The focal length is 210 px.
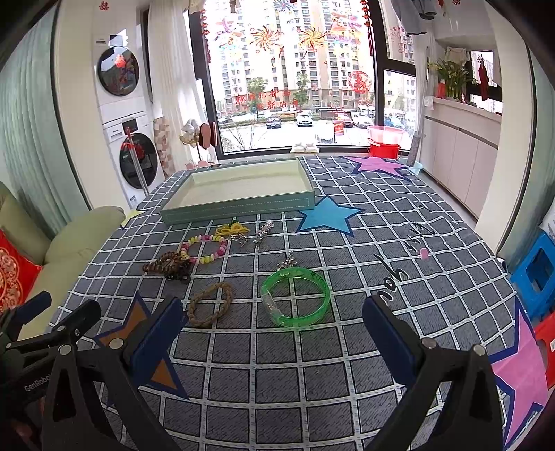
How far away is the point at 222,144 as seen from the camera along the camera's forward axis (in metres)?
2.145

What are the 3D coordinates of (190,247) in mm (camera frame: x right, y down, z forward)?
(-127, 16, 319)

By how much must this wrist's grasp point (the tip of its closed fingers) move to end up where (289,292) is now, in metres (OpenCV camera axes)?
(0.019, 0.026, 0.106)

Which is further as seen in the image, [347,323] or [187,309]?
[187,309]

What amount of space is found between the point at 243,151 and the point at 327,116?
0.964m

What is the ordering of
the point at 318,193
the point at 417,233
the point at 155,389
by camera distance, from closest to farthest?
the point at 155,389, the point at 417,233, the point at 318,193

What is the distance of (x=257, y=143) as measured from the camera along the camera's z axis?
212.9cm

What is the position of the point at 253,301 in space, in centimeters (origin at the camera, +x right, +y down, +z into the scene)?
(-2.0, 7.2, 23.0)

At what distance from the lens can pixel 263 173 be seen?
525 mm

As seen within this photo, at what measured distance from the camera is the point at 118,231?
398 millimetres

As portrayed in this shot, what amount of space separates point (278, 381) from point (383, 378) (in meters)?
0.095

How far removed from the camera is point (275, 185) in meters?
0.466

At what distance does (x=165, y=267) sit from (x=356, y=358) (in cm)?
26.3

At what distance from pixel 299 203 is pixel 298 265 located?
0.446 ft

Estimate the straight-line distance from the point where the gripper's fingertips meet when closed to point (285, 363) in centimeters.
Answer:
8.8

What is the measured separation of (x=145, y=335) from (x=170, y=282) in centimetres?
21.5

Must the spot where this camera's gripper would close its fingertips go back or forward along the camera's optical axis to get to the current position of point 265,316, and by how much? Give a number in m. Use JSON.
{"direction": "forward", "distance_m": 0.084}

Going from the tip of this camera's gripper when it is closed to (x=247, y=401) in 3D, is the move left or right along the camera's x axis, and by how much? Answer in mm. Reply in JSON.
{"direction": "left", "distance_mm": 22}

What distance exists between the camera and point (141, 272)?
0.281 metres

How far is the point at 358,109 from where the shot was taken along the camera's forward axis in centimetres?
177.3

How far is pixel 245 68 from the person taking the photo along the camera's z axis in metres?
1.606

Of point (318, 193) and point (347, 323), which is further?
point (318, 193)

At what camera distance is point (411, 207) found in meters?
0.346

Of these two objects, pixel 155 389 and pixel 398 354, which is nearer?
pixel 398 354

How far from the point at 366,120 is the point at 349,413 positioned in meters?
2.372

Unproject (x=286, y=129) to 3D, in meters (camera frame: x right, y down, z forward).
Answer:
(0.155, -1.116, 2.010)

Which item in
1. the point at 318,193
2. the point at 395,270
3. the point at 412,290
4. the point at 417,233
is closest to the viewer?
the point at 412,290
